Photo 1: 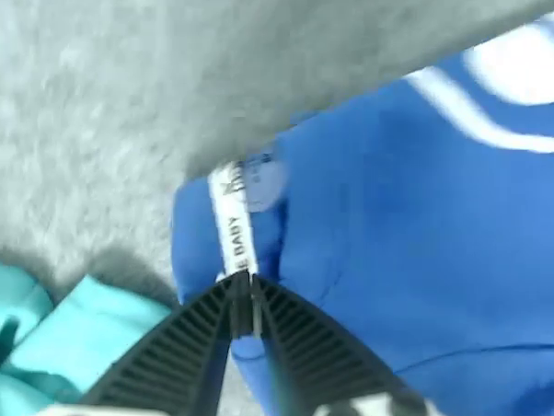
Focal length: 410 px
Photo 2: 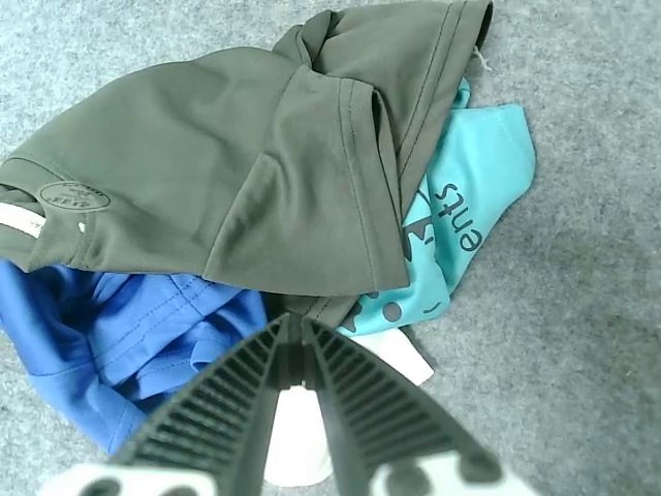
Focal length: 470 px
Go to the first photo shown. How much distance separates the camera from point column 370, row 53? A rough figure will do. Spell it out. one hundred fifty-three millimetres
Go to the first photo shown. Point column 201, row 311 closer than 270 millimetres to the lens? yep
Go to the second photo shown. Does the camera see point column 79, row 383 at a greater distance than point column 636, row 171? nope
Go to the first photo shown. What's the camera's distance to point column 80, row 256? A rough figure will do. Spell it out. one hundred seventy-seven millimetres
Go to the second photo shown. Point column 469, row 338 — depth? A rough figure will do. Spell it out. two hundred seventy-five millimetres
